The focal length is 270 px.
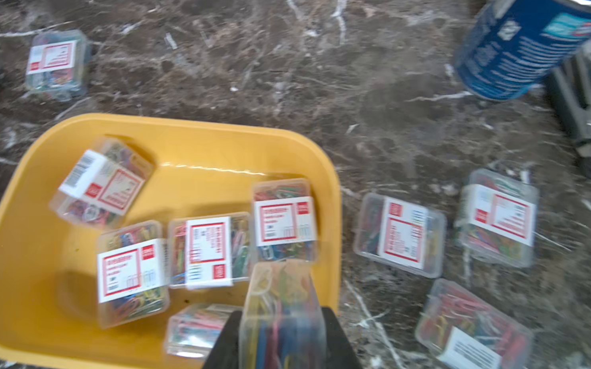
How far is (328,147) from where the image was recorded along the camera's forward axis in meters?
0.278

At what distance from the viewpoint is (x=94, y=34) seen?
1.019 ft

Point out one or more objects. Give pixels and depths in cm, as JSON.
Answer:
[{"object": "desk", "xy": [314, 39], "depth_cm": 31.8}, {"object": "storage box", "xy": [25, 267], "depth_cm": 19.9}]

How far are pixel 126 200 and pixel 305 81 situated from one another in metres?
0.215

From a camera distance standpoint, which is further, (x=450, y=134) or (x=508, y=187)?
(x=450, y=134)

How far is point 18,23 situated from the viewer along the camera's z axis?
0.312m

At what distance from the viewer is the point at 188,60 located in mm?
304

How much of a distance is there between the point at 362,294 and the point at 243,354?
0.190 meters

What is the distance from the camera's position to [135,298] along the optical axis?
8.02 inches

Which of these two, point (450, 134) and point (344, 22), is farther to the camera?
point (344, 22)

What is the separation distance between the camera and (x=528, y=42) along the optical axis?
234 millimetres

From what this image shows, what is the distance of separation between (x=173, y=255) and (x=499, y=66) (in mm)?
338

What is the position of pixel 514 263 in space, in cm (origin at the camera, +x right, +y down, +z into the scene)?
(18.0, 6.0, 23.3)

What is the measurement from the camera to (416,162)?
0.906 feet

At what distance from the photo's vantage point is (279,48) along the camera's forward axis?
313mm

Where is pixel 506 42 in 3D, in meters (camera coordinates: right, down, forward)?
(0.189, -0.120, 0.245)

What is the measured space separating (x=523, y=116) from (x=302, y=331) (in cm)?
34.6

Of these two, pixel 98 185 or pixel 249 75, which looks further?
pixel 249 75
